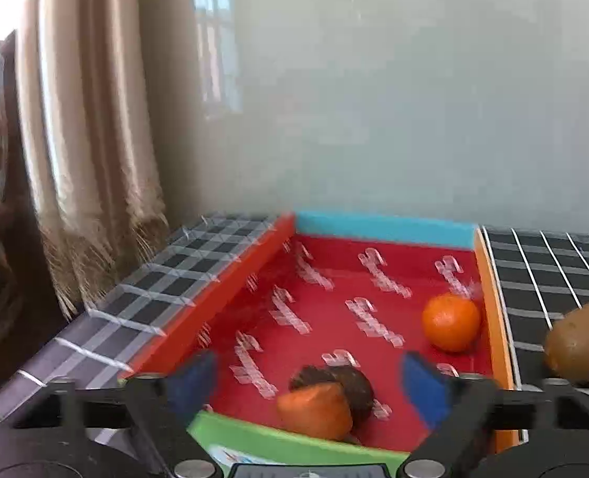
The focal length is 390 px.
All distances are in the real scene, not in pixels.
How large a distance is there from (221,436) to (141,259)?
19.81 inches

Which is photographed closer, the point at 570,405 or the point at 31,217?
the point at 570,405

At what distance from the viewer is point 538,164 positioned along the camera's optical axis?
44.5cm

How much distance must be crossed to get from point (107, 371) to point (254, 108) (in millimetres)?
418

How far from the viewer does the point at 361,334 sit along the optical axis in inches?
11.07

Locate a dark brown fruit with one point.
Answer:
(346, 387)

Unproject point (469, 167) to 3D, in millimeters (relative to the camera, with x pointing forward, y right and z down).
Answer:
(480, 231, -98)

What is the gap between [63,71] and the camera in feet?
1.470

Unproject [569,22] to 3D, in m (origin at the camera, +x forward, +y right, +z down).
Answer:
(0.360, 0.353, -0.293)

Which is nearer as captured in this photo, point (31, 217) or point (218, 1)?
point (218, 1)

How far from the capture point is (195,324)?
22.0 centimetres

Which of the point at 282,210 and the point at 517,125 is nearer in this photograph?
the point at 517,125

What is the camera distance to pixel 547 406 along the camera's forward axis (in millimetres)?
74

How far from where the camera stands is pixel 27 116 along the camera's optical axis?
18.16 inches

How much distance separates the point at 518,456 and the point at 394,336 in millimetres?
224

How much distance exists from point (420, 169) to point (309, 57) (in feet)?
0.705

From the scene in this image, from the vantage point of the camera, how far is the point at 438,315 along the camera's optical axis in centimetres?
24.4

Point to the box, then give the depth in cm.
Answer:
[215,288], 24.2 cm

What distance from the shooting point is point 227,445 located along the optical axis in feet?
0.475
